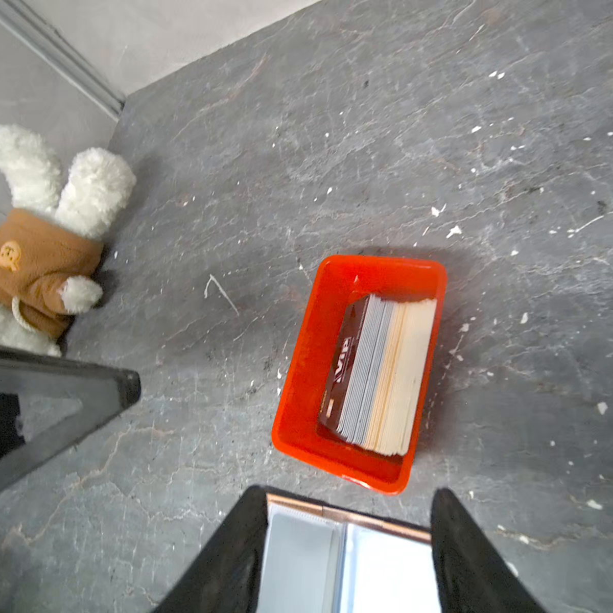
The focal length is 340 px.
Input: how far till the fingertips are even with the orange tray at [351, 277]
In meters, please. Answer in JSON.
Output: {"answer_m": 0.180}
